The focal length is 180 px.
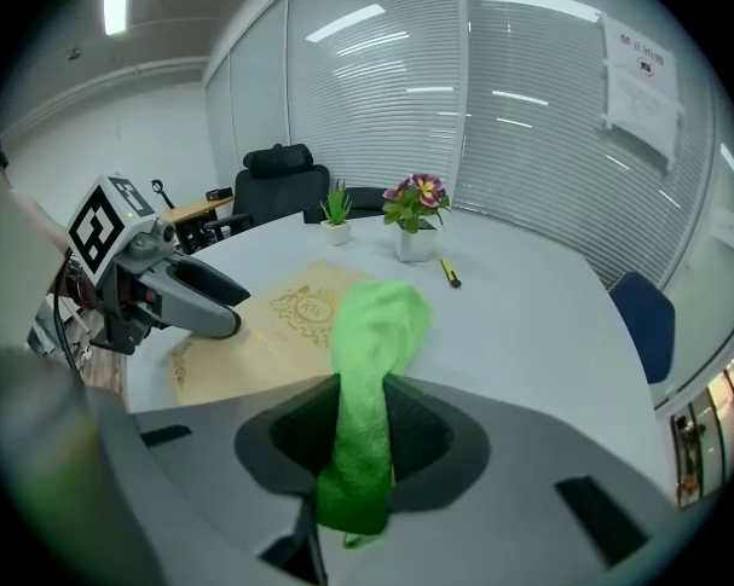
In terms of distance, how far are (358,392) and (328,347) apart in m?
0.054

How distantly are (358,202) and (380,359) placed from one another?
1.937 ft

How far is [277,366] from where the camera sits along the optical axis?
125 mm

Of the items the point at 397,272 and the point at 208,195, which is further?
the point at 208,195

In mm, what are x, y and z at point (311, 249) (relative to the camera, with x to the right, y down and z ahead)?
(-120, -94, 377)

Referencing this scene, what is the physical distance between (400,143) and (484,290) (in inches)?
29.72

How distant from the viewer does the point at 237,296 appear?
198 millimetres

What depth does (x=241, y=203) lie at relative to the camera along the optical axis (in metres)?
0.896

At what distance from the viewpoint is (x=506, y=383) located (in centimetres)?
15.2

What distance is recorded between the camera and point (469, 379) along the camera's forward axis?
0.160 m

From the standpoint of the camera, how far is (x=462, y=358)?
0.180 metres

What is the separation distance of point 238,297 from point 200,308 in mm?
83

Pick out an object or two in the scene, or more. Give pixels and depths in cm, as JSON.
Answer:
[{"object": "cloth", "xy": [369, 342], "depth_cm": 10.7}]

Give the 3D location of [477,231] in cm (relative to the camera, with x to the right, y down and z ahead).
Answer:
(33.5, -18.5, 48.9)

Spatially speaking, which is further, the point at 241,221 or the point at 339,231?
the point at 241,221

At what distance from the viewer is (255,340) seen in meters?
0.144

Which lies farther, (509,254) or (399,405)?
(509,254)

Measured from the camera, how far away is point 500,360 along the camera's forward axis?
0.568 feet
